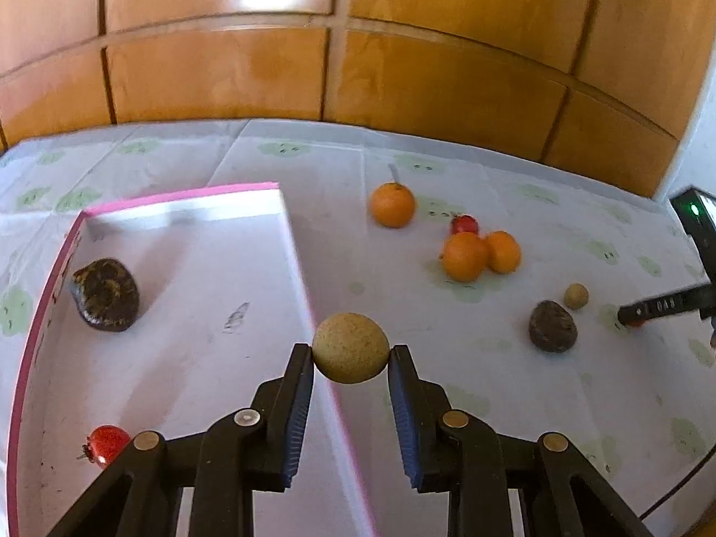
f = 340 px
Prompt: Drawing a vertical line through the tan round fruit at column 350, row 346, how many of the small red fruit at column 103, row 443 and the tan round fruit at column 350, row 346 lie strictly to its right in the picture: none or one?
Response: none

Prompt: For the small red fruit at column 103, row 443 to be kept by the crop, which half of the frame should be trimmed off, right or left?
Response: right

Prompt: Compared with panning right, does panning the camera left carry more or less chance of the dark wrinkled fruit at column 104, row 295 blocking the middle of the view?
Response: more

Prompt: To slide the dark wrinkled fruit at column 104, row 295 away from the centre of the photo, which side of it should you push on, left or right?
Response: right

